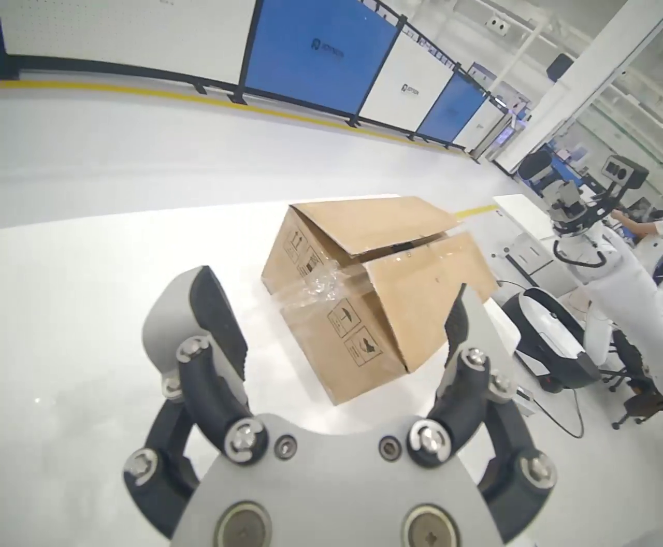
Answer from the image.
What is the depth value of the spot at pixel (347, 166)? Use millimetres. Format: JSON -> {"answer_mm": 2372}
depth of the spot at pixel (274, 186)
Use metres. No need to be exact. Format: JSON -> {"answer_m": 1.67}
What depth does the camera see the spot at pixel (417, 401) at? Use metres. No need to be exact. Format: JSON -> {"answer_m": 0.41}
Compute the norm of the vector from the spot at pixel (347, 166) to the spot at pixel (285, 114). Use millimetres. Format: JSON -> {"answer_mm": 865}
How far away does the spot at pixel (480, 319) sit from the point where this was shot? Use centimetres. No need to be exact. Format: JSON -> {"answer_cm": 10}
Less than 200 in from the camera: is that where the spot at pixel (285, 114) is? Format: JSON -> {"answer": true}
